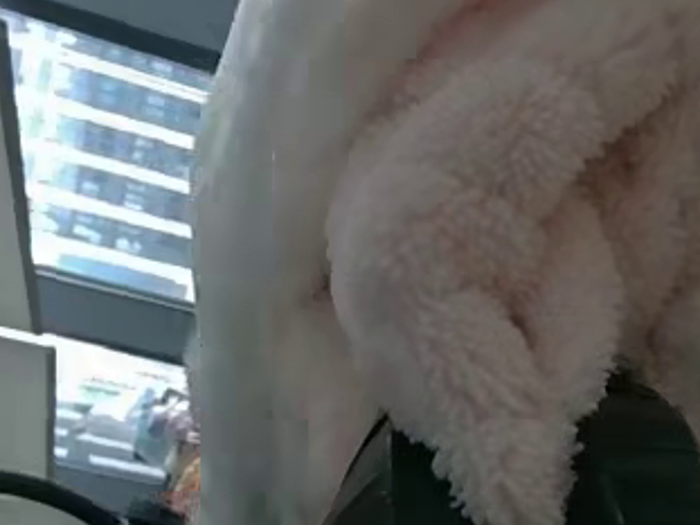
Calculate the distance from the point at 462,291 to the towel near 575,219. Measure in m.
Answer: 0.014 meters.
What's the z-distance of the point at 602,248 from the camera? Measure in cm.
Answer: 7.4 centimeters.
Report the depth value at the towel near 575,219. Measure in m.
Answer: 0.074 meters.
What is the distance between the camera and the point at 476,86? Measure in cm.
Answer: 7.1 centimeters.
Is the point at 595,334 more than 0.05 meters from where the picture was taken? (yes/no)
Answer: Yes.
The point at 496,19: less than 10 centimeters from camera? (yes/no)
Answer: Yes.
